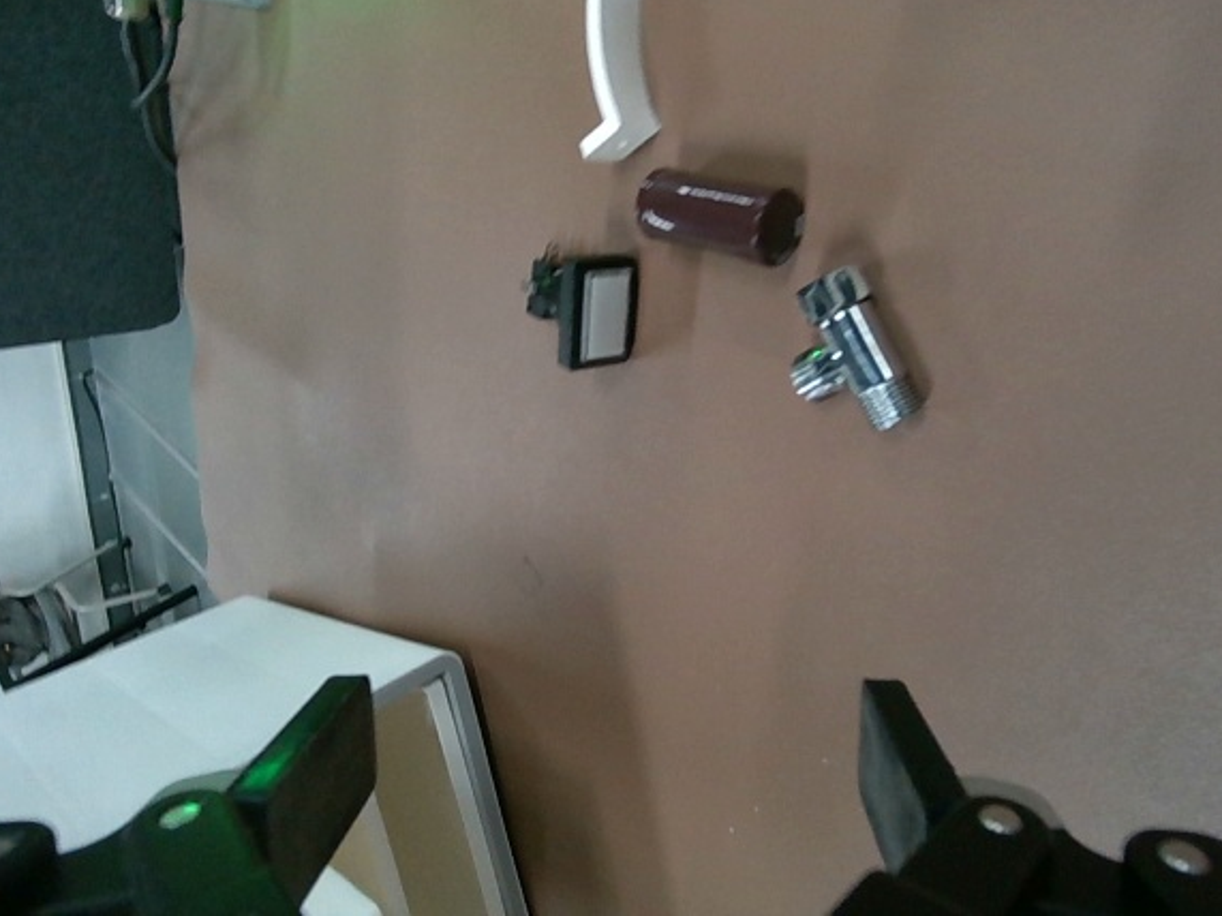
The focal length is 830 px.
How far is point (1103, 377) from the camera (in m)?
0.255
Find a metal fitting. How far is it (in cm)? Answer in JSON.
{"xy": [859, 358], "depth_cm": 29.0}
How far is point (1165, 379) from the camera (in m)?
0.244
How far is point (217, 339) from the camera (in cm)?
72.7
